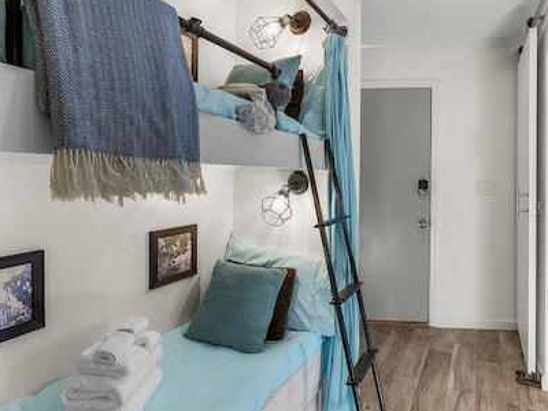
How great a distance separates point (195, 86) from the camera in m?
1.48

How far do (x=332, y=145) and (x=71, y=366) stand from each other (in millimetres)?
1570

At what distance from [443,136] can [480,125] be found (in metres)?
0.32

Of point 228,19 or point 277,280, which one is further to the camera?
point 228,19

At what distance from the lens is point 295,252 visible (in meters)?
2.76

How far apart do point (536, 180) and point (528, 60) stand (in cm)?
78

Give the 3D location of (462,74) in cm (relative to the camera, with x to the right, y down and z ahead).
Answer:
(167, -117, 431)

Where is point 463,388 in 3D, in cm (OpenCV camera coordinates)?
(119, 115, 315)

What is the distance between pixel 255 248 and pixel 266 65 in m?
1.12

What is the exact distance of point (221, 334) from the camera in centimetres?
228

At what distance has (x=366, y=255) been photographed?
4.49 meters

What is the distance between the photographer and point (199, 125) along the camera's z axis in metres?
1.42

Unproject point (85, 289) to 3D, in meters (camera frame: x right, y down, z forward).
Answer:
(-0.82, 0.36, 2.08)

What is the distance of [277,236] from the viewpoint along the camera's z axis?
2.87 metres

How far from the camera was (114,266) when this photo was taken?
2236mm

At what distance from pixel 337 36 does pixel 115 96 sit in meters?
1.62

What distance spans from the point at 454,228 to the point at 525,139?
122 centimetres

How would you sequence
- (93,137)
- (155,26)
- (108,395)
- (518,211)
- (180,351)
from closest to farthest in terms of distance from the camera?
1. (93,137)
2. (155,26)
3. (108,395)
4. (180,351)
5. (518,211)

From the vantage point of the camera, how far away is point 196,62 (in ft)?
8.63

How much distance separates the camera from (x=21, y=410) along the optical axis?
1.66 metres

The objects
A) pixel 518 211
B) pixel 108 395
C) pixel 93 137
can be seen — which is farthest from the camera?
pixel 518 211

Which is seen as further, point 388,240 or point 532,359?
point 388,240

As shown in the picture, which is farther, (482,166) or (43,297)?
(482,166)
